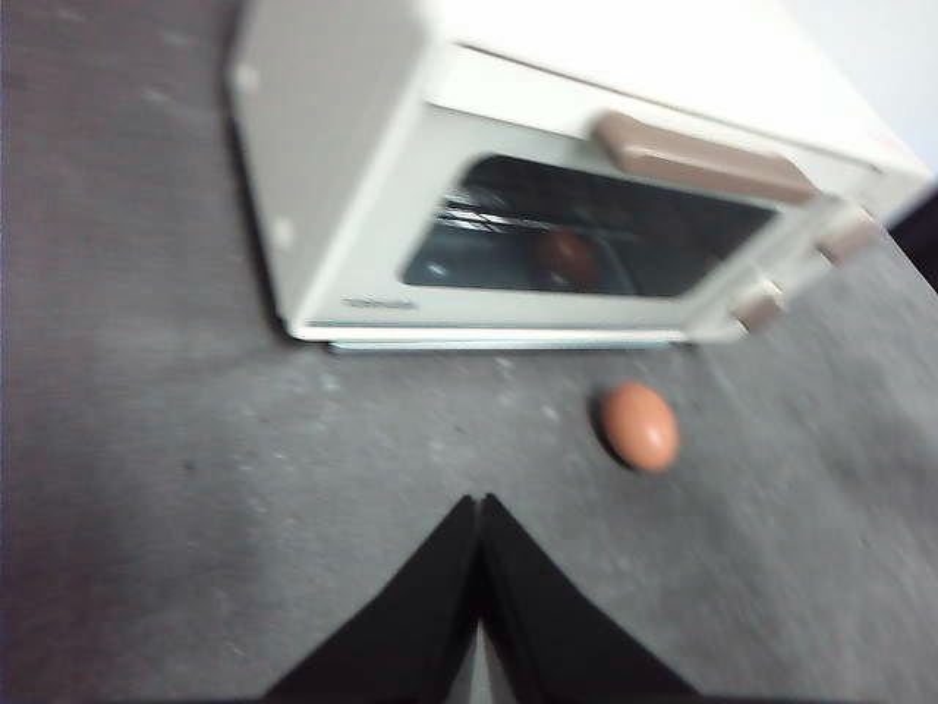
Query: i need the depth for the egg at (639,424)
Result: 16.6 inches.
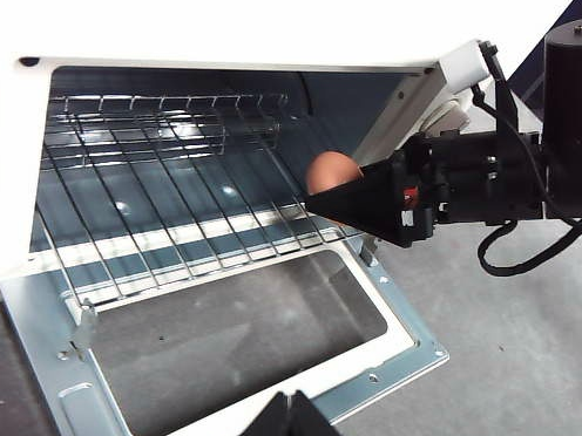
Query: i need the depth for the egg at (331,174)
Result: 15.7 inches.
